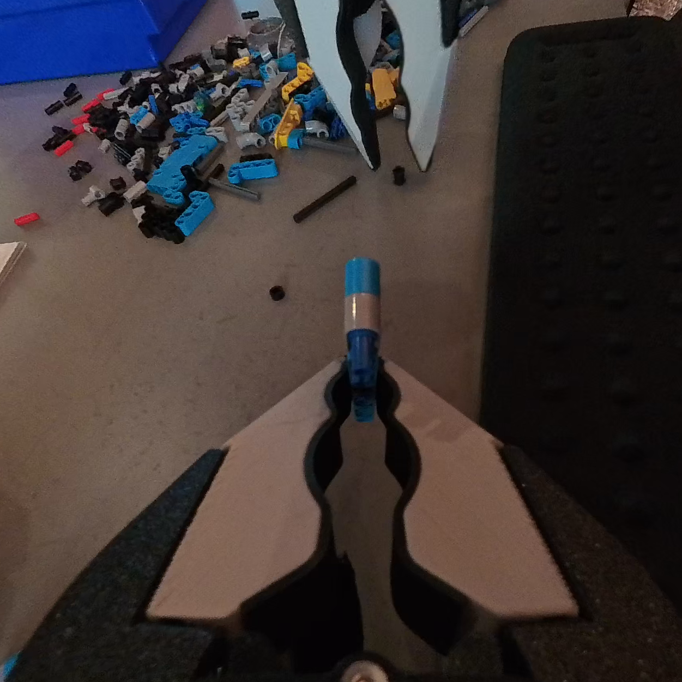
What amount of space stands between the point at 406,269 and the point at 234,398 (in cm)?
11.1

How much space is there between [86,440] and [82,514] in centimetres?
3.8

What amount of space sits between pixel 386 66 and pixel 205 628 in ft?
1.251

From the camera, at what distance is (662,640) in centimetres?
5.2

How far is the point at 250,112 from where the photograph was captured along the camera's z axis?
353mm

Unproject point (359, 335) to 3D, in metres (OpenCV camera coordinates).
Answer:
(0.004, -0.001, 0.095)

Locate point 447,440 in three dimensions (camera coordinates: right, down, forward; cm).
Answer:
(2.4, 2.2, 9.4)

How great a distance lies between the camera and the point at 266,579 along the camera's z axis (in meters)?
0.064

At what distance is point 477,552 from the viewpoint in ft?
0.218

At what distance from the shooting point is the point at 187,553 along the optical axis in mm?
69

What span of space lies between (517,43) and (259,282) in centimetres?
23.3

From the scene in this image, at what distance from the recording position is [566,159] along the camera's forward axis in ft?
0.761

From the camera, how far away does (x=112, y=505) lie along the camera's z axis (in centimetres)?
19.3

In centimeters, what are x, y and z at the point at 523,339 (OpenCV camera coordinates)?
(7.4, 0.0, 17.5)

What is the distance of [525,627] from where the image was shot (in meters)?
0.055

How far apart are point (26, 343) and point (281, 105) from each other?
0.778ft

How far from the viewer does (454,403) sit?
0.186 meters
